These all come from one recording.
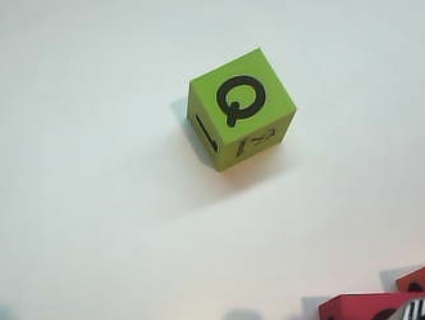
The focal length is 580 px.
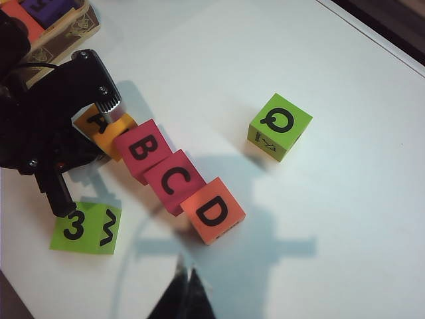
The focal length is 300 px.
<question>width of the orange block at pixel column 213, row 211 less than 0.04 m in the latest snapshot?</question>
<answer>Nope.</answer>
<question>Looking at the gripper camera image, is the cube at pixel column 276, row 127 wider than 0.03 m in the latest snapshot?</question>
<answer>Yep.</answer>
